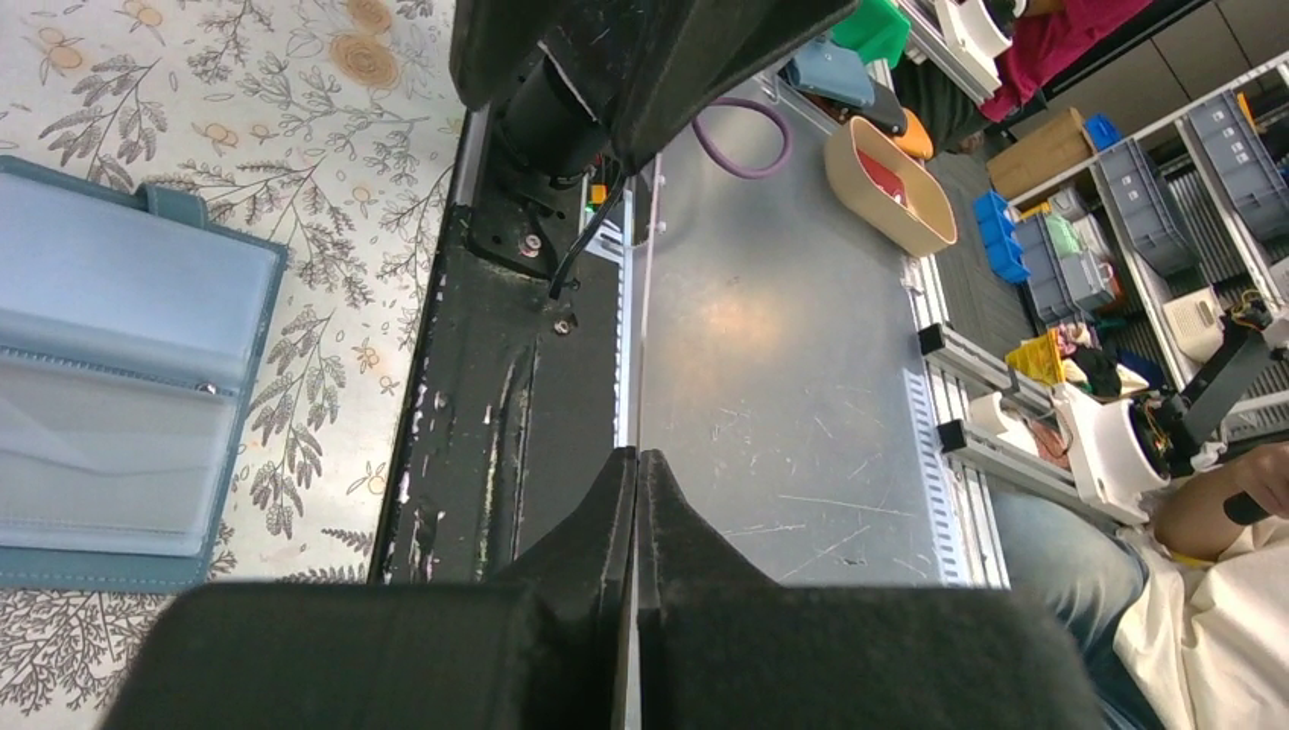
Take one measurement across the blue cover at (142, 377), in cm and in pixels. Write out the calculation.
Real size ≈ 16.6 cm
Edges: (142, 186), (142, 590)
Size in the image = 590 − 186 = 404 px
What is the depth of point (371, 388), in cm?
31.8
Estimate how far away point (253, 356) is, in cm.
28.1
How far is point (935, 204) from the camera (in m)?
0.775
